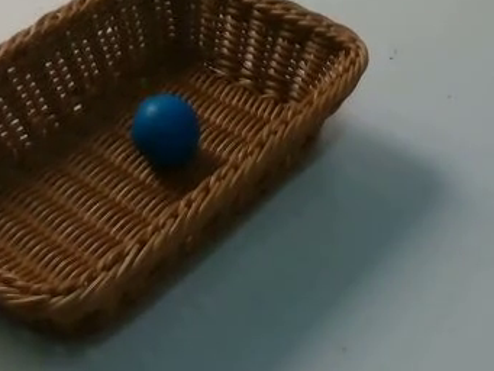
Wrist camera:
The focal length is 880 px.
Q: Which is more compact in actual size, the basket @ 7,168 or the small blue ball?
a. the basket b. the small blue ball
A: b
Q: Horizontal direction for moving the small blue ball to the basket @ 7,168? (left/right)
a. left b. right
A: a
